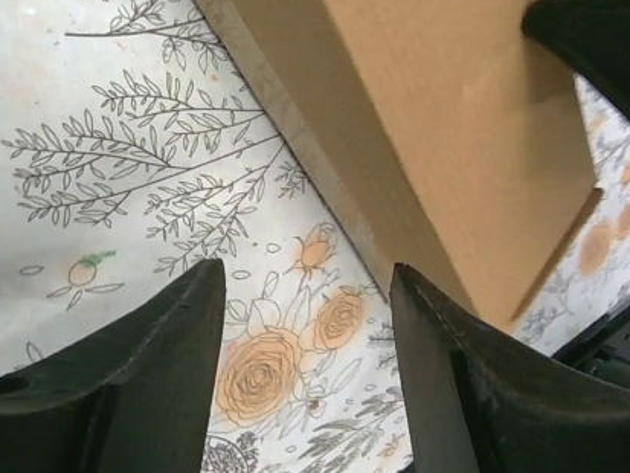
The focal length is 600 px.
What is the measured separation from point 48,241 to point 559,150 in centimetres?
18.5

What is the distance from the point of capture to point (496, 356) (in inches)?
3.50

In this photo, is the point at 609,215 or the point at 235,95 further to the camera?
the point at 609,215

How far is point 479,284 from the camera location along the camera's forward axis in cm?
21.8

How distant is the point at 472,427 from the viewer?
7.8cm

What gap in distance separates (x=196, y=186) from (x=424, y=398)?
0.368 feet

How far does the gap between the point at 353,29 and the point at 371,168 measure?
5.1 centimetres

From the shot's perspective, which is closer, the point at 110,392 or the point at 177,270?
the point at 110,392

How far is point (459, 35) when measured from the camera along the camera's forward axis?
0.574 ft

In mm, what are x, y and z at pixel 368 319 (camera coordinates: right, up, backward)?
(24, -37, -270)

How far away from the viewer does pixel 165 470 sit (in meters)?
0.10

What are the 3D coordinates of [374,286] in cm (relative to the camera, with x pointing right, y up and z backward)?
(2.6, -2.2, -26.5)

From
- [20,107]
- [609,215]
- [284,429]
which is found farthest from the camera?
[609,215]

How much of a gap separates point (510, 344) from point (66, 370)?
0.07 meters

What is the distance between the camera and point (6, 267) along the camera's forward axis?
0.17 meters

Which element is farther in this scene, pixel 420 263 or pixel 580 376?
pixel 420 263

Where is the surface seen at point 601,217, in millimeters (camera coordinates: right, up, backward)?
(185, 12, -385)

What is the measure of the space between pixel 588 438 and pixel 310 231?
0.612ft

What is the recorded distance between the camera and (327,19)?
0.14 metres

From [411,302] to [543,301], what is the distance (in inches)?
10.98

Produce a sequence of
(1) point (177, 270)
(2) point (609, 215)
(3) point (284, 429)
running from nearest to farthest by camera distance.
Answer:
(1) point (177, 270) → (3) point (284, 429) → (2) point (609, 215)

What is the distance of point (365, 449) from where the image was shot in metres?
0.30

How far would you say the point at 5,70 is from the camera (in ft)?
0.49
